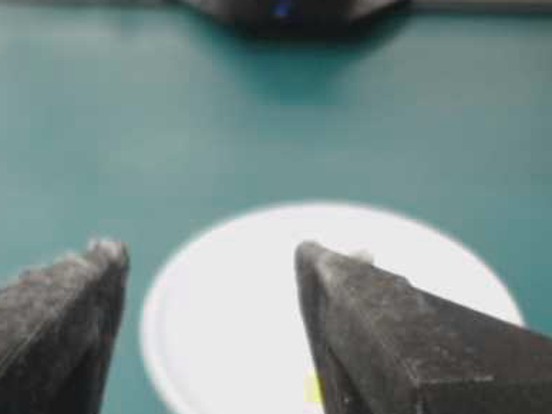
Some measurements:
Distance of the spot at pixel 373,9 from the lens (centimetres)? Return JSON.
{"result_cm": 67.5}
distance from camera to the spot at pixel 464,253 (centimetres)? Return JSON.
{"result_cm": 41.8}
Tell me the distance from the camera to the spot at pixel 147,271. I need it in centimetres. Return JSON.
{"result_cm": 49.2}
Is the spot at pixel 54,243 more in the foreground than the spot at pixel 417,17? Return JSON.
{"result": true}
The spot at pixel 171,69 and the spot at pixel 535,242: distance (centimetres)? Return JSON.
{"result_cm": 28.3}
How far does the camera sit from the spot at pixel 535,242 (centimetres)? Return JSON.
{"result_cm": 51.2}
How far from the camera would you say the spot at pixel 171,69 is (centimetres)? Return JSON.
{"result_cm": 65.3}
